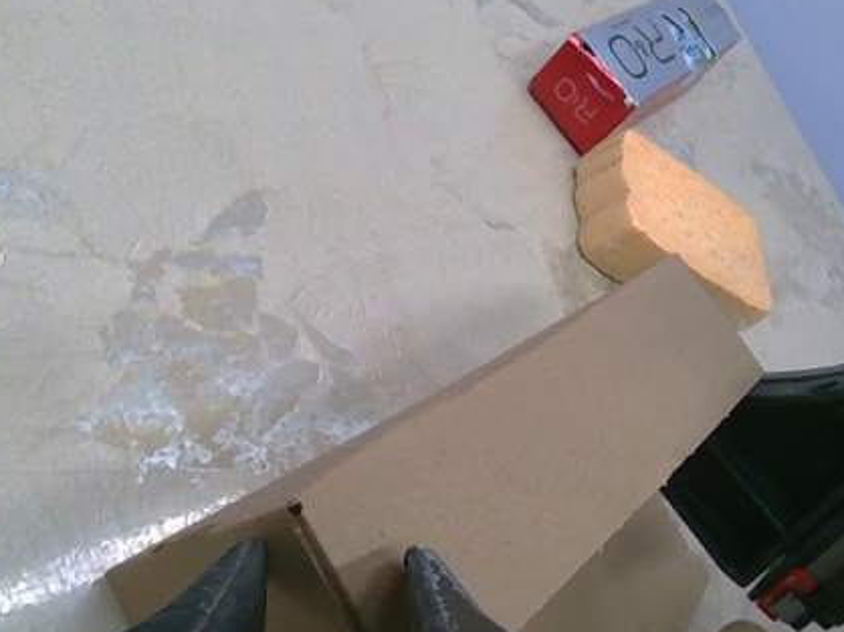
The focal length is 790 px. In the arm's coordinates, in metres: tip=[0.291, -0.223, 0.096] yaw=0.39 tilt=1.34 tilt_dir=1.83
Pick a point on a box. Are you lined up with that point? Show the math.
Box: at (618, 69)
Going straight down, the gripper lands at: (334, 564)
Error right in the image ≈ 0.175 m
Error up in the image ≈ 0.292 m
Image right, in the arm's axes = (cos(yaw), sin(yaw)) = (cos(0.39), sin(0.39)) = (0.925, 0.380)
Image up, in the arm's axes = (-sin(yaw), cos(yaw)) = (-0.380, 0.925)
Move = error right * image right + error up * image up = 0.175 * (0.925, 0.380) + 0.292 * (-0.380, 0.925) = (0.051, 0.337) m
Goal = tip + move = (0.291, -0.223) + (0.051, 0.337) = (0.342, 0.114) m
Distance to move = sqrt(0.051^2 + 0.337^2) = 0.341 m
Lined up (within 0.02 m)? 0.341 >= 0.02, so no
